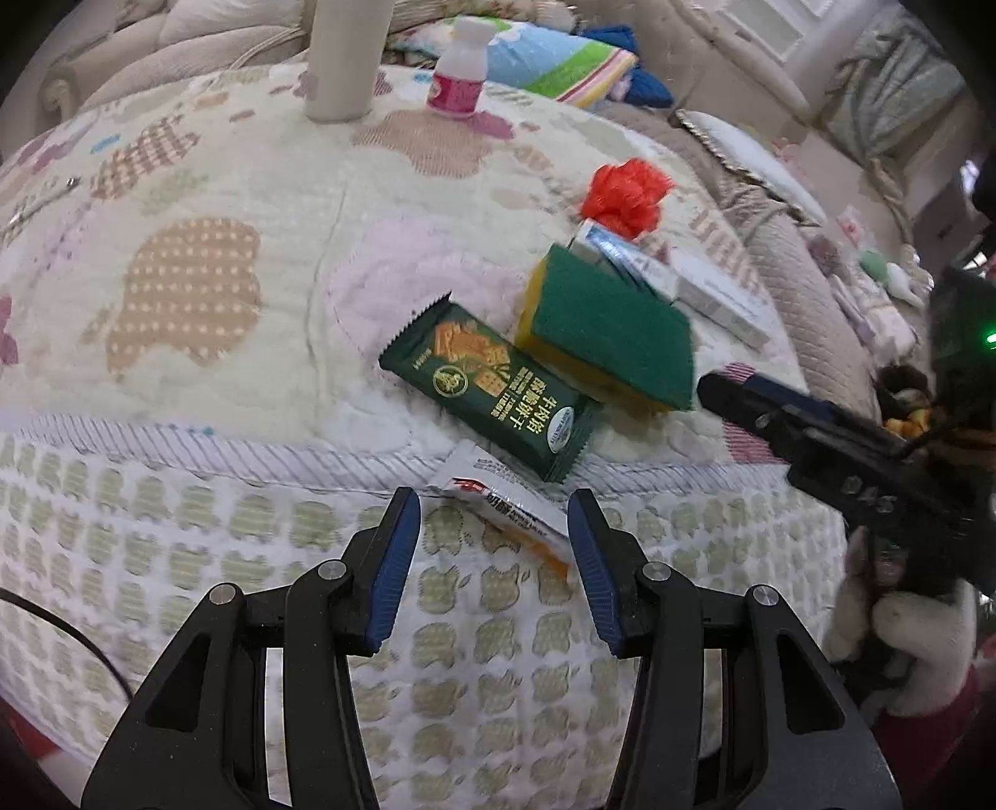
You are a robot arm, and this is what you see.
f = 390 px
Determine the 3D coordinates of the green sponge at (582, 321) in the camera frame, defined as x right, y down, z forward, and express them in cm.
4.3, -4.1, 17.8
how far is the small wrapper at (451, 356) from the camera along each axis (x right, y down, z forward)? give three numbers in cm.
-1.8, -2.2, 16.4
